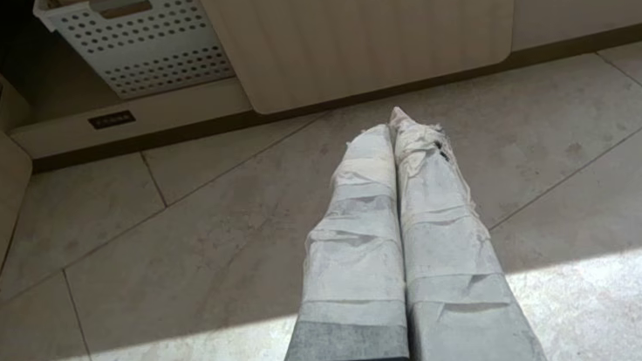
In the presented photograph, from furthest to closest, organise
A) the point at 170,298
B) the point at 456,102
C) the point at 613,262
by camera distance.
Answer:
the point at 456,102
the point at 170,298
the point at 613,262

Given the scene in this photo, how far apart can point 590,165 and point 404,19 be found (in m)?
0.340

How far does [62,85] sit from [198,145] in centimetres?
27.7

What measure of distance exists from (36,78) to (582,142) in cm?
94.6

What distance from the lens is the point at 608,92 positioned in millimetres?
849

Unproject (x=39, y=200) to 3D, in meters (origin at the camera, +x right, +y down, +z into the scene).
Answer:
(-0.488, 0.033, 0.998)

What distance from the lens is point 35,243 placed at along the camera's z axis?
0.947 m

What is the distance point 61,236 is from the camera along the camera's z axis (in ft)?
3.098

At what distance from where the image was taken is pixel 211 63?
923 mm

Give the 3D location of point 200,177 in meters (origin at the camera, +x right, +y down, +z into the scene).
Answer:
(-0.200, -0.006, 0.948)

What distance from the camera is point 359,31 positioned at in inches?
31.29

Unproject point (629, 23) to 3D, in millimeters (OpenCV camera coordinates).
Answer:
(485, -248, 851)

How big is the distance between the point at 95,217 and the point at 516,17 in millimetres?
745

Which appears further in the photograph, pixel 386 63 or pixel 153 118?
pixel 153 118

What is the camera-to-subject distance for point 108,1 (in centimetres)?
79.9

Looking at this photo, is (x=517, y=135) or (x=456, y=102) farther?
(x=456, y=102)

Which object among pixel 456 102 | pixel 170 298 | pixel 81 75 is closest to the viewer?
pixel 170 298

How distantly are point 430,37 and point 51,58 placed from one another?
71.6 cm

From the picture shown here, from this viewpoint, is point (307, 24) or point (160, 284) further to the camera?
point (160, 284)

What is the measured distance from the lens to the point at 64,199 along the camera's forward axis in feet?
3.243

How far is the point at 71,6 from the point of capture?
31.47 inches

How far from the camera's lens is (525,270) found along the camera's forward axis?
28.73 inches

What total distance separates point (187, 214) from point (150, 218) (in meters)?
0.063
